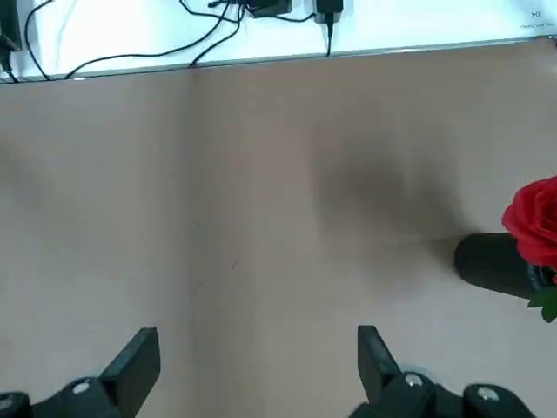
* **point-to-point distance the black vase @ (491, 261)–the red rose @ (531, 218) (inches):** 8.5
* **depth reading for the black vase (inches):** 19.9
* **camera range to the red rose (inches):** 12.5
